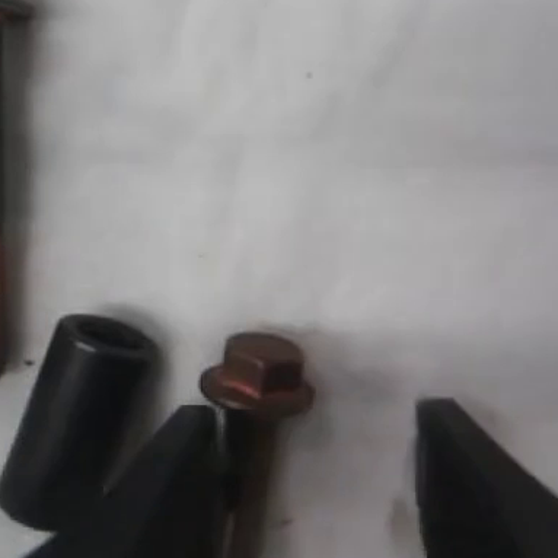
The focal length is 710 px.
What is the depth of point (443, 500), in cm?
10.1
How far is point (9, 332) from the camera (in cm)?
13.3
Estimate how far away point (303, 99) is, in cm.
12.7
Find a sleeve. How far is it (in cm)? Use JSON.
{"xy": [77, 421], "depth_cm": 12.1}
